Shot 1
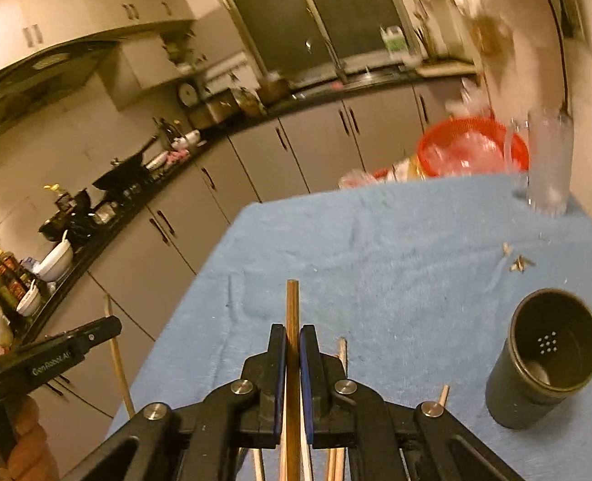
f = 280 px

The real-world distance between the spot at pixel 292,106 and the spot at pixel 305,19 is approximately 842 millimeters.
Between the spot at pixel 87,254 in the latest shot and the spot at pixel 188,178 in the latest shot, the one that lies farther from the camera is the spot at pixel 188,178 in the latest shot.
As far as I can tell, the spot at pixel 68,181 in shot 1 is 1120 millimeters from the camera.
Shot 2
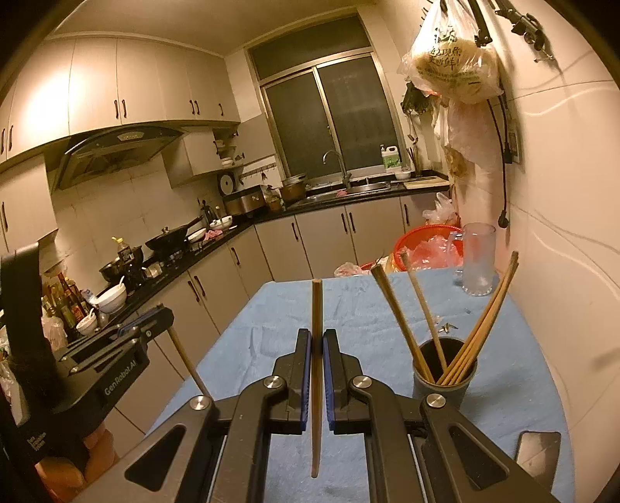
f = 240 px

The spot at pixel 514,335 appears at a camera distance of 317 millimeters.
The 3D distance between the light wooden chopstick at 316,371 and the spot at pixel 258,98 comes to 2430 millimeters.
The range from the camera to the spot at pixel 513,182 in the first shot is 392 millimeters.
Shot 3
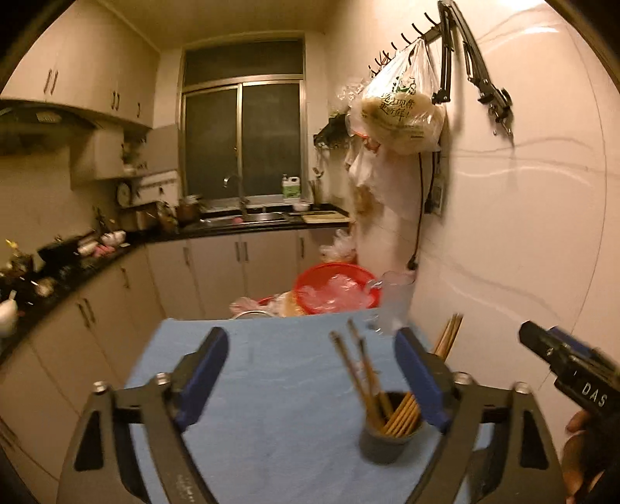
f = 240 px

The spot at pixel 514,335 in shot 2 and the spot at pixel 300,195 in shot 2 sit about 1902 millimeters from each other.
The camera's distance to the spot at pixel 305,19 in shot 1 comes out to 1508 millimeters.
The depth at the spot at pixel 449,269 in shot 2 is 576 millimeters.
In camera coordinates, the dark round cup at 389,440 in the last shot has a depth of 222 millimeters.
